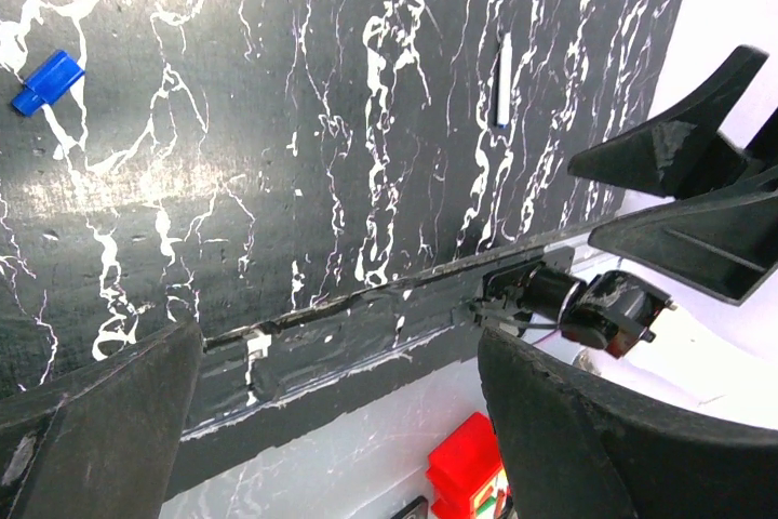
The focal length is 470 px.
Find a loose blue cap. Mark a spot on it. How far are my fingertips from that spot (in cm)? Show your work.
Where the fingertips would meet: at (336, 323), depth ≈ 14.9 cm
Loose blue cap: at (48, 83), depth ≈ 21.4 cm
Forward = object depth - fingertip depth = 21.4 - 14.9 = 6.5 cm
Right of the fingertips ≈ -13.4 cm
Down from the fingertips ≈ -10.2 cm
Distance = √(forward² + right² + down²) = √(6.5² + (-13.4)² + (-10.2)²) = 18.1 cm
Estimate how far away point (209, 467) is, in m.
0.374
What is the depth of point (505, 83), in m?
0.430
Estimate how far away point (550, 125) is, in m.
0.509
